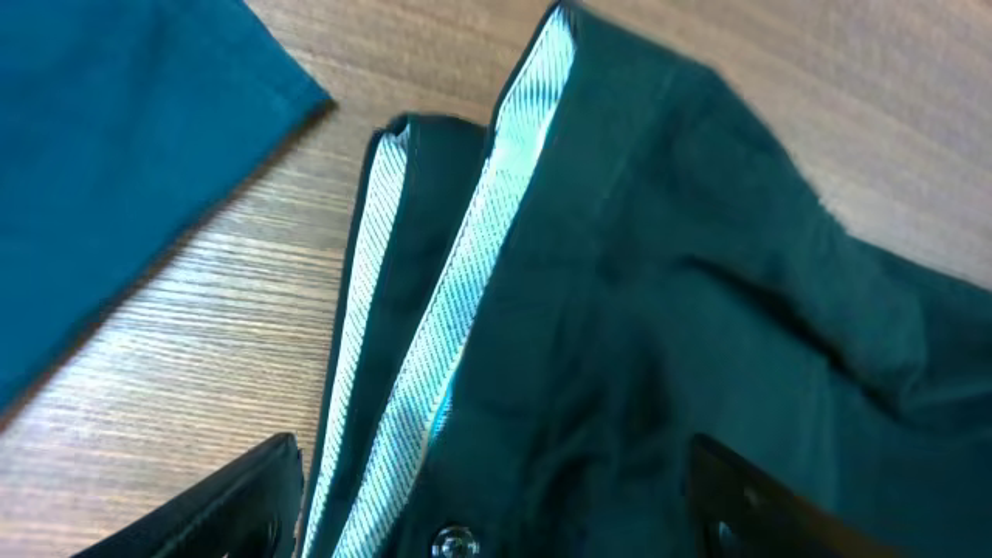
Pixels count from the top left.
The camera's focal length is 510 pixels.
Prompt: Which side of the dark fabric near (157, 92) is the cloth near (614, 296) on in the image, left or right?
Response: right

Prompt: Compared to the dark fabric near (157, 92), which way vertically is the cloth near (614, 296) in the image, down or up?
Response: down

